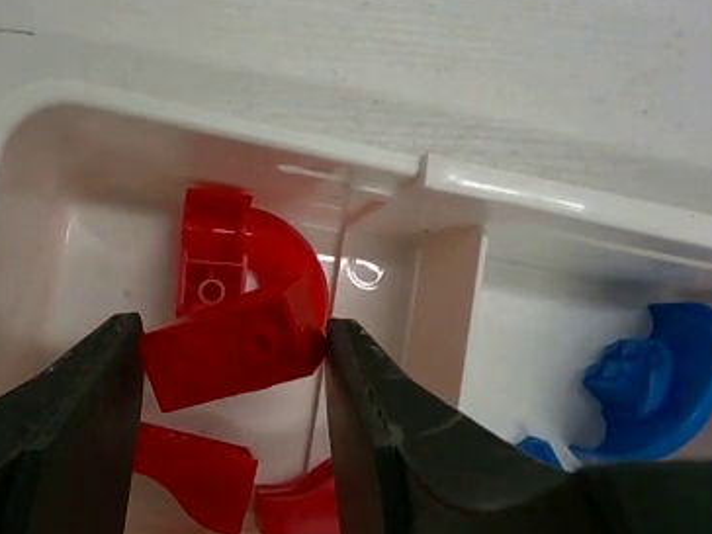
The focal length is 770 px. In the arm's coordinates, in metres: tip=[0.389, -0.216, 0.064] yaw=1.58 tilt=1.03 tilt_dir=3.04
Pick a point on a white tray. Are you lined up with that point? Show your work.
White tray: at (542, 259)
Spot straight below the gripper: (246, 335)
Gap right in the picture ≈ 0.080 m
Gap up in the picture ≈ 0.020 m
Picture right, in the arm's axes = (cos(yaw), sin(yaw)) = (cos(1.58), sin(1.58)) = (-0.009, 1.000)
Picture up, in the arm's axes = (-sin(yaw), cos(yaw)) = (-1.000, -0.009)
Move = gap right · picture right + gap up · picture up = 0.080 · (-0.009, 1.000) + 0.020 · (-1.000, -0.009) = (-0.021, 0.080) m
New position = tip + move = (0.389, -0.216) + (-0.021, 0.080) = (0.368, -0.136) m
Distance to move = √((-0.021)² + 0.080²) = 0.083 m
Lined up (within 0.02 m)? 0.083 ≥ 0.02, so no
